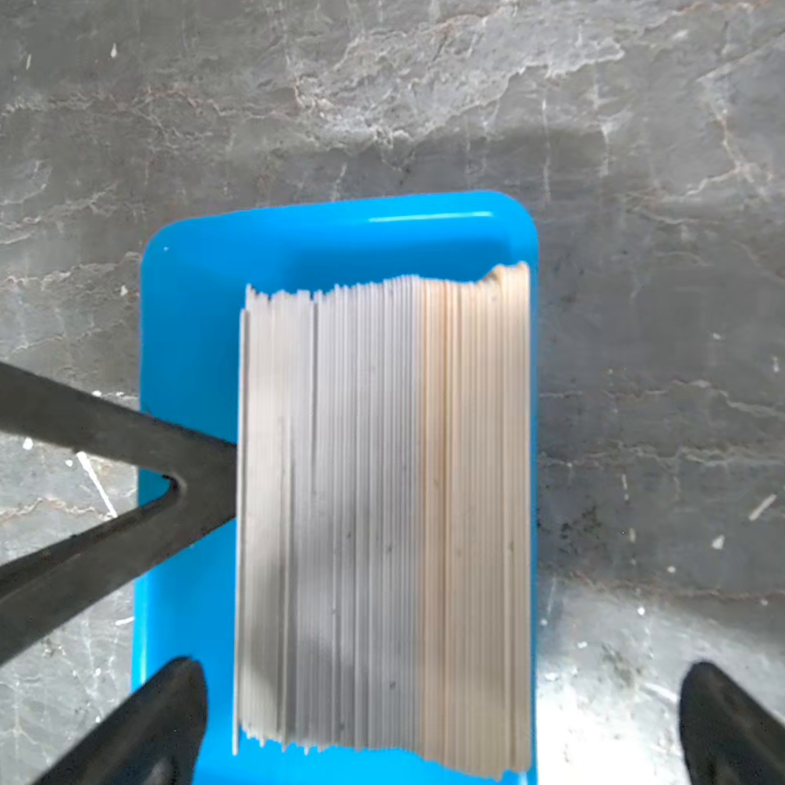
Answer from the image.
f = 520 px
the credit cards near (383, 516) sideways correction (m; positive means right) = -0.010
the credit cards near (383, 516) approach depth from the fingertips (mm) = 18
